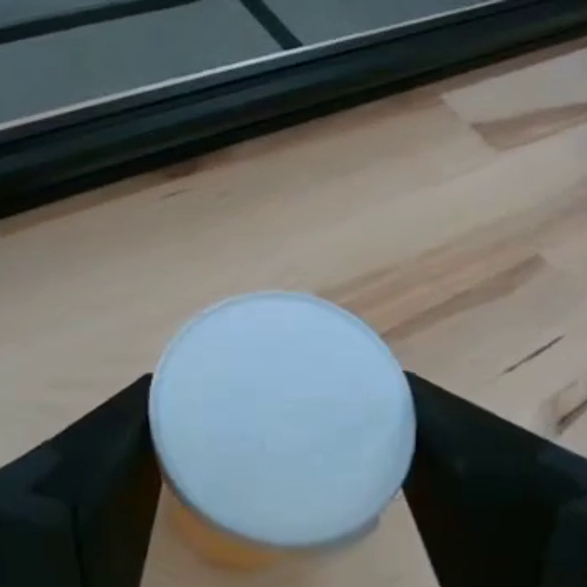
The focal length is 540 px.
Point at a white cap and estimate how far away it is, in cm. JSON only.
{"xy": [278, 414], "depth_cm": 8.6}
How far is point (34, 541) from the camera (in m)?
0.053
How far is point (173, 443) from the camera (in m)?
0.083
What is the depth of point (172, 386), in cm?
8.8
